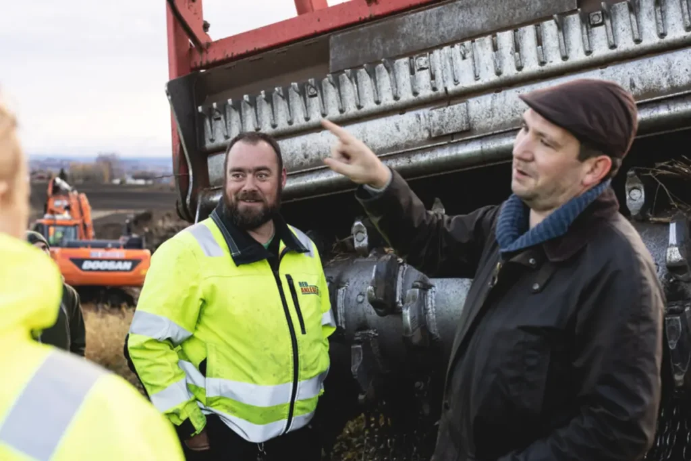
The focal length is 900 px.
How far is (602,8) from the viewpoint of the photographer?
2.67m

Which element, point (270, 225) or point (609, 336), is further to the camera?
point (270, 225)

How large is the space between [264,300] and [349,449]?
1.22m

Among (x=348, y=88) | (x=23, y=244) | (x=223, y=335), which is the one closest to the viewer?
(x=23, y=244)

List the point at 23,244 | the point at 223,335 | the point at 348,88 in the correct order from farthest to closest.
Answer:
the point at 348,88 → the point at 223,335 → the point at 23,244

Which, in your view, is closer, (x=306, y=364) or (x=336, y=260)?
(x=306, y=364)

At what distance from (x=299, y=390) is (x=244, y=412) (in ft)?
0.62

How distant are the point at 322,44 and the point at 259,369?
134 centimetres

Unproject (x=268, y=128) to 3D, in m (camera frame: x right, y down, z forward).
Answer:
(-0.30, -0.39, 3.46)

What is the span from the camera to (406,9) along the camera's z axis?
3.14 meters

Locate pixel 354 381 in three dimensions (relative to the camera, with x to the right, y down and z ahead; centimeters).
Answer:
(3, 57, 338)

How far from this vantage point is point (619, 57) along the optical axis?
2656mm

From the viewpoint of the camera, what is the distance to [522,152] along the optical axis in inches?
75.8

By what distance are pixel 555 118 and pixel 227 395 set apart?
1.37 metres

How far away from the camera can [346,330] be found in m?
3.26

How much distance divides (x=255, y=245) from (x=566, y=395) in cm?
127

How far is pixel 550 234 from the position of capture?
6.04 ft

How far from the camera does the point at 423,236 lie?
2.22m

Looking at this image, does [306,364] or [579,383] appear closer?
[579,383]

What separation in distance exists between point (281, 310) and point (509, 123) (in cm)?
95

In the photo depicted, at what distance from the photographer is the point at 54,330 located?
3.68 m

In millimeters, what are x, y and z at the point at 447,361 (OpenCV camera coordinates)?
(348, 446, 3055)

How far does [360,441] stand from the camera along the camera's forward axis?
371 centimetres
